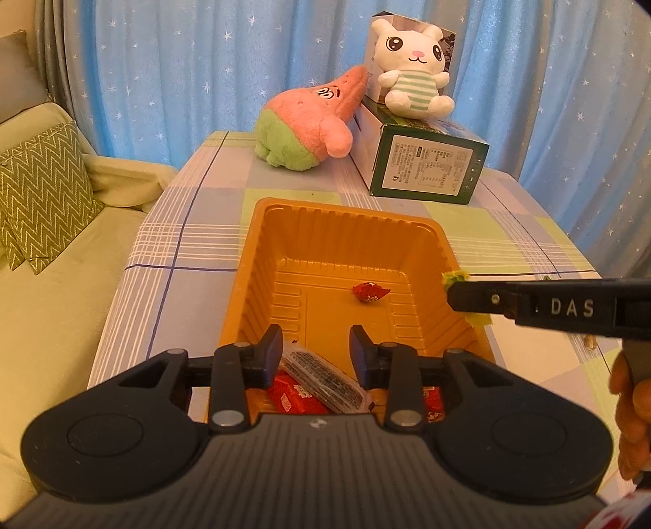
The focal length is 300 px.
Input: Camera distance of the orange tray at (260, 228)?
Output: 29.5 cm
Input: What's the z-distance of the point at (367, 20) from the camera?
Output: 58.9 cm
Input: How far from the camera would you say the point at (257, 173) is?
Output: 50.4 cm
